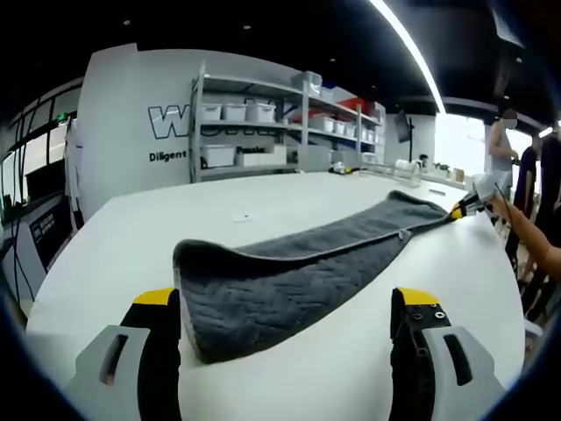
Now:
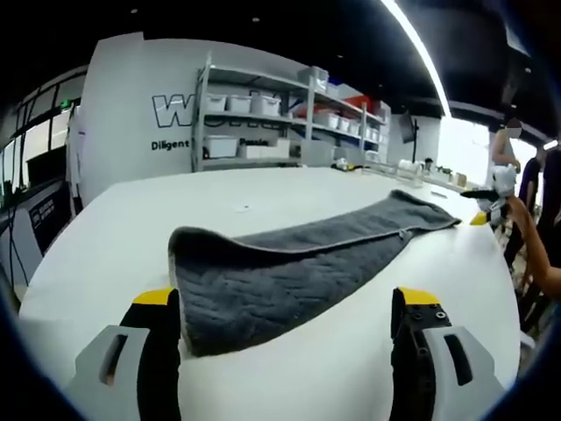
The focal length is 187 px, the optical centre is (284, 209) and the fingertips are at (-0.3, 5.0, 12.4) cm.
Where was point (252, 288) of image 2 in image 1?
[255, 297]
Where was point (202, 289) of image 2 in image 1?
[207, 299]
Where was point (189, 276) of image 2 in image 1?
[194, 287]
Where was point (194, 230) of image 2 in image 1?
[198, 243]
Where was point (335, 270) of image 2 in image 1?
[335, 275]
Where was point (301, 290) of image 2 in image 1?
[302, 296]
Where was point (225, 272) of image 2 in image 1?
[228, 282]
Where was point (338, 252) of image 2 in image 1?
[338, 257]
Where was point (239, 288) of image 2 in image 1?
[242, 297]
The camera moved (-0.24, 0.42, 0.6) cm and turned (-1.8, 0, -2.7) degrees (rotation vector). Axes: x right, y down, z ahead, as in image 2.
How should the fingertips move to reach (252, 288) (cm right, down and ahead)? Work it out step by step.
Match in image 1: (255, 297)
Lens distortion: small
Without the rotation = (255, 297) rotated by (1.8, 0, 2.7) degrees = (251, 288)
Parallax in x = 251 − 252 = -1 px, too small to triangulate
Depth ≈ 16.2 cm
Right of the camera ≈ -2.9 cm
Down from the camera ≈ 7.4 cm
Offset = (right, down, depth) − fingertips = (-2.9, 7.4, 16.2) − (-0.3, 5.0, 12.4) = (-2.6, 2.4, 3.8) cm
Between the fingers? no
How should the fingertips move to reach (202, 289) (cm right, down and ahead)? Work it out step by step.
Match in image 1: (207, 299)
Lens distortion: too large to triangulate
Depth ≈ 15.2 cm
Right of the camera ≈ -7.6 cm
Down from the camera ≈ 7.5 cm
Offset = (right, down, depth) − fingertips = (-7.6, 7.5, 15.2) − (-0.3, 5.0, 12.4) = (-7.3, 2.5, 2.8) cm
Between the fingers? no
